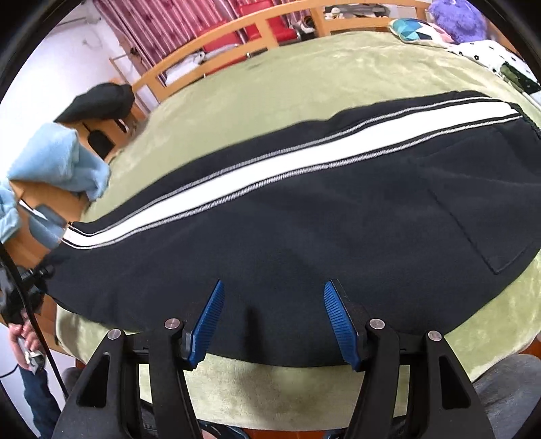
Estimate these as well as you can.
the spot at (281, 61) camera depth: 58.9 centimeters
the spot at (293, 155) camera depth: 22.9 centimeters
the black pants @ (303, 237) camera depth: 17.4 centimeters
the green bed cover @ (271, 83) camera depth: 46.3 centimeters
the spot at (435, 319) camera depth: 9.9 centimeters
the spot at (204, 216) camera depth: 23.5 centimeters
